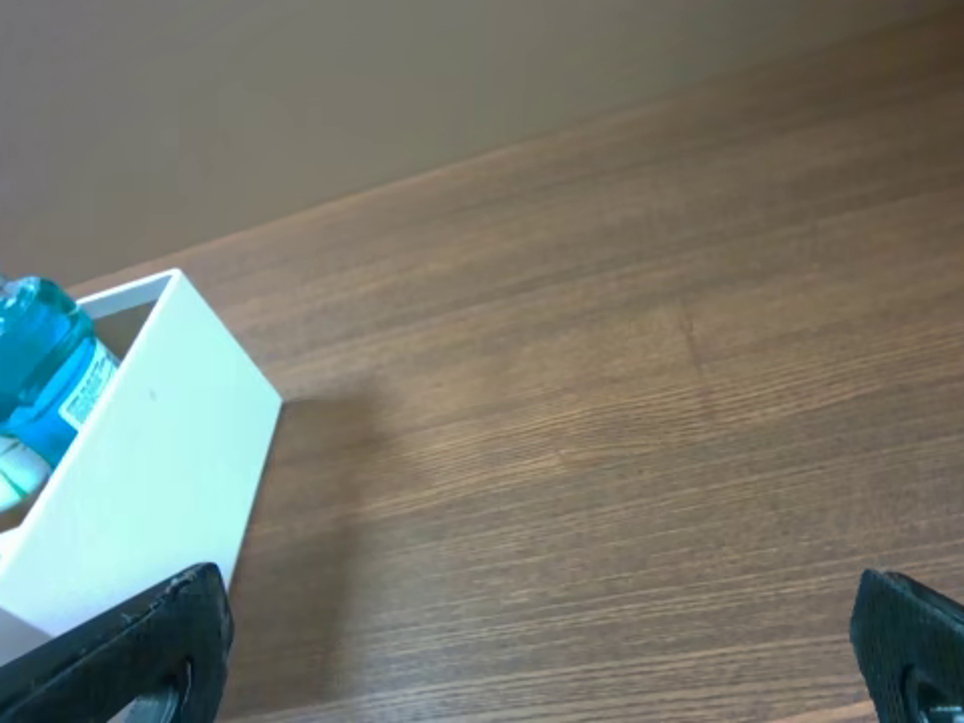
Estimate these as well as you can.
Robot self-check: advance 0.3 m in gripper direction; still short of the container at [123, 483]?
no
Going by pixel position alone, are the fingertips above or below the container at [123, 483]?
below
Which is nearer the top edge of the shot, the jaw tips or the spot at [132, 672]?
the jaw tips
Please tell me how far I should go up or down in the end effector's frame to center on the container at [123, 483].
down: 0.081 m
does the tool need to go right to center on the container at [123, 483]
no
